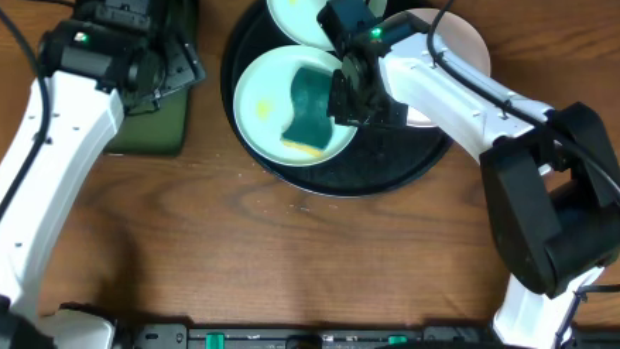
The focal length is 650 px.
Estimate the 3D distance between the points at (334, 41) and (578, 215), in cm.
34.6
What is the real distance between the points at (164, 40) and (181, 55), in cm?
2.5
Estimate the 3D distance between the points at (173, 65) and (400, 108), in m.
0.303
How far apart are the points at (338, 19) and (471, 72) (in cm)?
20.4
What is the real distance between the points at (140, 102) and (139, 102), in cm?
0.2
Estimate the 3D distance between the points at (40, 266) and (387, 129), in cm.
50.3
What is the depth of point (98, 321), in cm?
67.7
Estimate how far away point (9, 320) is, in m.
0.393
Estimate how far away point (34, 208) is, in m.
0.439
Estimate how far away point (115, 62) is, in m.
0.505
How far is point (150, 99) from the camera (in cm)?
69.4
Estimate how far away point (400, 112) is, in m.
0.818
